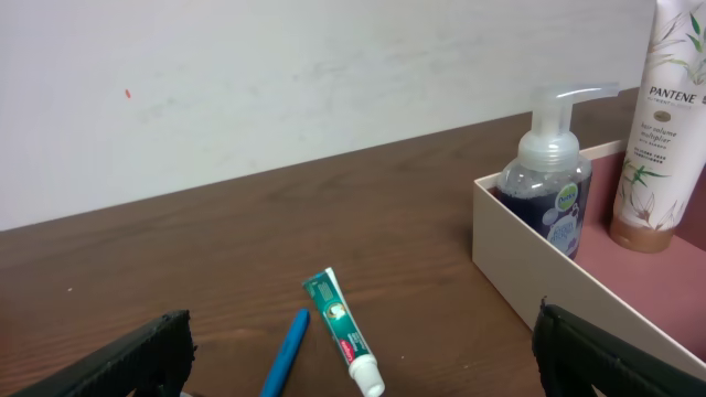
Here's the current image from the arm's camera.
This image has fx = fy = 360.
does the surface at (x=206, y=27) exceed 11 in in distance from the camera yes
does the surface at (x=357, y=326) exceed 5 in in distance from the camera yes
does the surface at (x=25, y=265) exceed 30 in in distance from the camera no
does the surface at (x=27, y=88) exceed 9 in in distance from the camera yes
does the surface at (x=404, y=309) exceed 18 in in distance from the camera no
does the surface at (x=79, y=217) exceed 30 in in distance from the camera no
